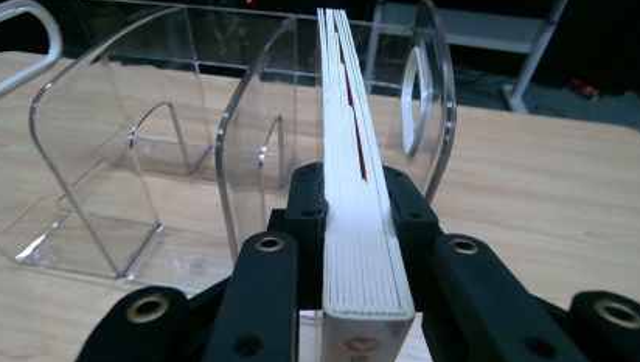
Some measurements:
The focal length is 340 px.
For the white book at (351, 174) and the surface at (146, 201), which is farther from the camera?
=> The surface at (146, 201)
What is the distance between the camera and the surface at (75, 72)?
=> 15 centimeters
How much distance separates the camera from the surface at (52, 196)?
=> 26 centimeters
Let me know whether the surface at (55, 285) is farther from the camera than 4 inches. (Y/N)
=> Y
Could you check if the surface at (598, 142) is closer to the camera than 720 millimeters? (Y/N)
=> Y
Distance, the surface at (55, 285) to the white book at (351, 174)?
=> 22 centimeters
